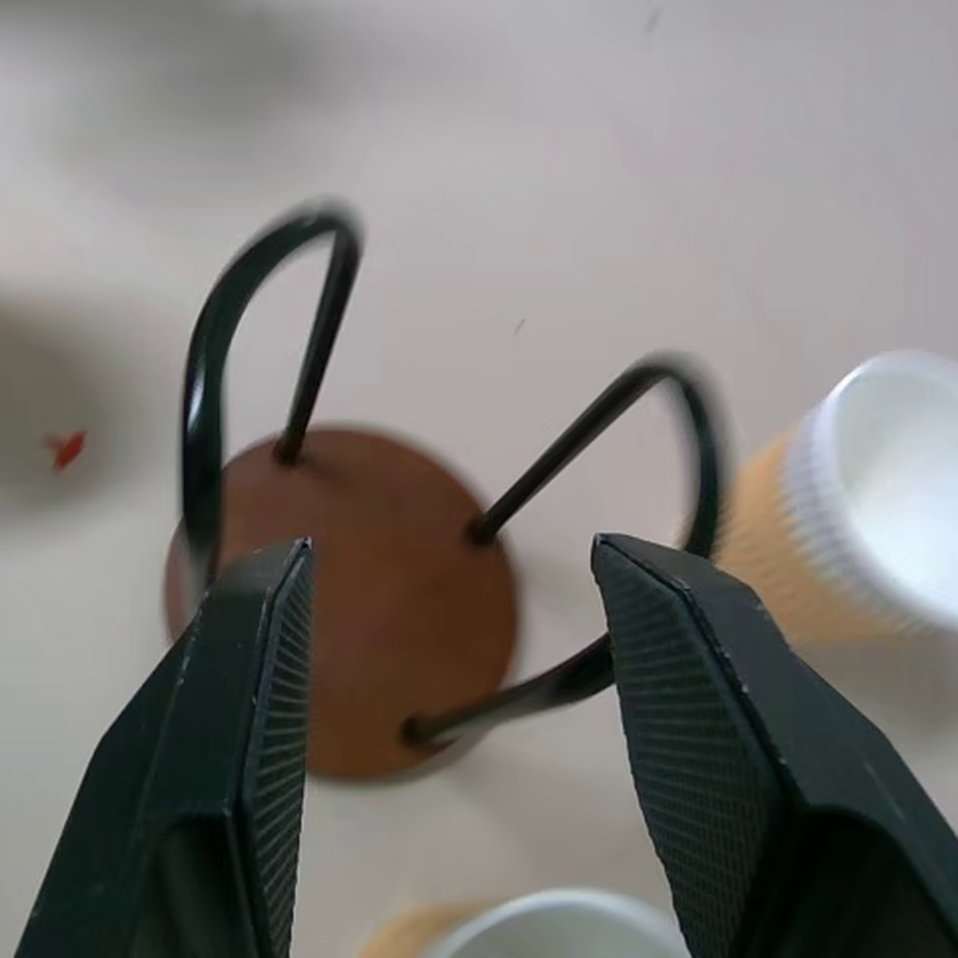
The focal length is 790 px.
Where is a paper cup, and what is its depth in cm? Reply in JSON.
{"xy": [841, 503], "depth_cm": 19.5}
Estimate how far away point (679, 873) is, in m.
0.08
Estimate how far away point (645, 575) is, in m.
0.09
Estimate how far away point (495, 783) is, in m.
0.23
